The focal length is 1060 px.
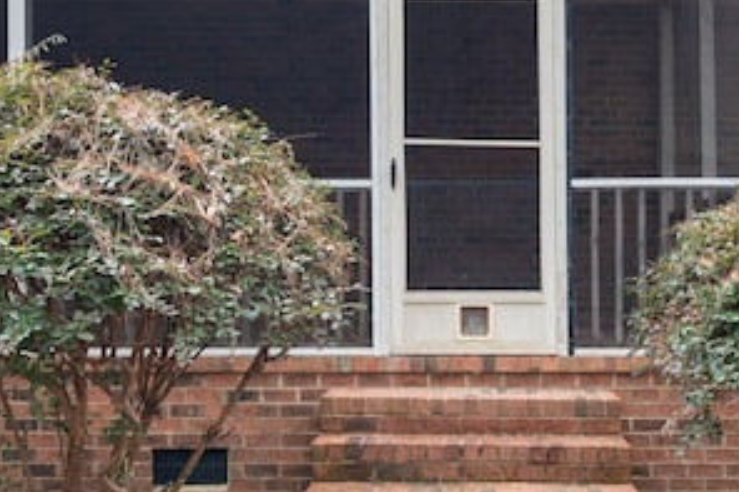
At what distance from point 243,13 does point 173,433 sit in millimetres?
4829

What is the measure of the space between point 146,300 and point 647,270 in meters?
2.26

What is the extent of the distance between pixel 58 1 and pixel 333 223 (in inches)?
231

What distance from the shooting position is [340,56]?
891 centimetres

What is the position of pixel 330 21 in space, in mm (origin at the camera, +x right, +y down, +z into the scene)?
(-322, -1889, 8853)

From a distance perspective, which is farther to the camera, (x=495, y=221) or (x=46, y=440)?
(x=495, y=221)

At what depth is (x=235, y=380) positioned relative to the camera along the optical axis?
16.8ft

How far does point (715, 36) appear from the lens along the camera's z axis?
19.6 ft

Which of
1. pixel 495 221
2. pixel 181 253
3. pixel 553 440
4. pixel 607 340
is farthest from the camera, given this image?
pixel 495 221

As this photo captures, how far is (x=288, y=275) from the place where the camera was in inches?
145

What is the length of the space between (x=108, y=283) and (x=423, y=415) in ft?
5.75

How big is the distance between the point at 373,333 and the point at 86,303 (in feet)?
6.23

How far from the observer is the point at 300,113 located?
29.4ft

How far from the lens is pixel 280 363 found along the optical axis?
16.2ft

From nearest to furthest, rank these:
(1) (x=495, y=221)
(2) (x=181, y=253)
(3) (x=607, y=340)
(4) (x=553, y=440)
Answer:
(2) (x=181, y=253) < (4) (x=553, y=440) < (3) (x=607, y=340) < (1) (x=495, y=221)

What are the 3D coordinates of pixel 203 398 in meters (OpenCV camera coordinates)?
(-0.76, 0.70, 5.10)

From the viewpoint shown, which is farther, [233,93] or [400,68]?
[233,93]

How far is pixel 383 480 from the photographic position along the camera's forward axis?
4445 mm

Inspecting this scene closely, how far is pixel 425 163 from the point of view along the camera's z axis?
848cm

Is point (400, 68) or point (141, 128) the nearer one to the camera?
point (141, 128)

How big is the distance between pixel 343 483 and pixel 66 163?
177 cm

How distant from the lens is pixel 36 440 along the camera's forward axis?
5.17m

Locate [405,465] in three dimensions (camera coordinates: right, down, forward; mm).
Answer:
(155, 898, 4432)
